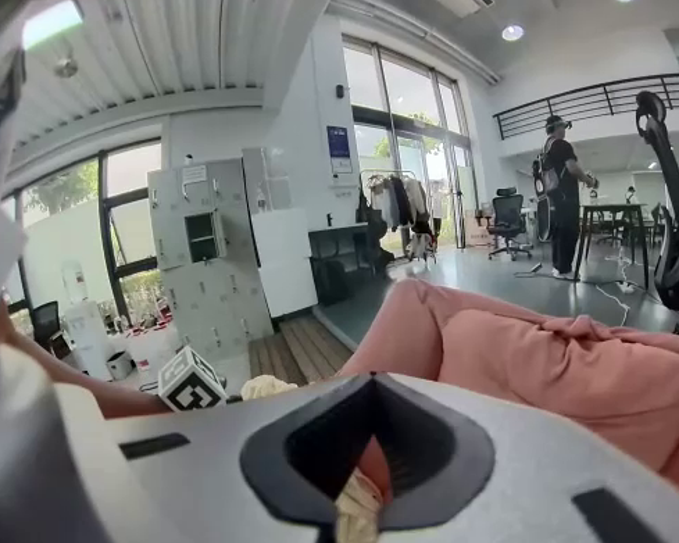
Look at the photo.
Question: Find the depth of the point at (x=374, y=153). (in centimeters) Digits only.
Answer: 329.1

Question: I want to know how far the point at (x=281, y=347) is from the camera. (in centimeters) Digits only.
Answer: 182.6

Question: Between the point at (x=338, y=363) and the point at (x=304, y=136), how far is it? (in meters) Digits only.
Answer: 2.677

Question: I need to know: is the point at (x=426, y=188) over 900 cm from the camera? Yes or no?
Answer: no

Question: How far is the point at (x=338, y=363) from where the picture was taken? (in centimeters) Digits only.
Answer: 123.5

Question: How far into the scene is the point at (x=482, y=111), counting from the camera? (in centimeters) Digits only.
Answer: 401.2

